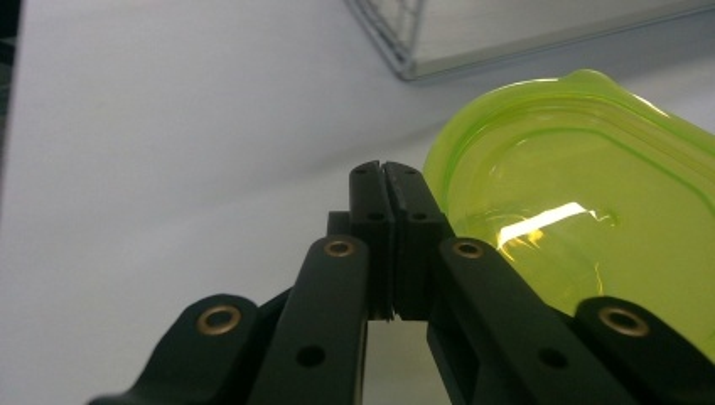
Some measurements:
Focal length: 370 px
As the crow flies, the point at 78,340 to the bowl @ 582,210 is 21 centimetres.
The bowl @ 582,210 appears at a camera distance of 17 centimetres.
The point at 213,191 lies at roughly 17 centimetres from the camera.
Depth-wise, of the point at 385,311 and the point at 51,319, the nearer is the point at 385,311.
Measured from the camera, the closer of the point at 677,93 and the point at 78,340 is the point at 78,340.
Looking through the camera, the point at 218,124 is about 19 centimetres away.
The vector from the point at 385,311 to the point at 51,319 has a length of 13 centimetres.
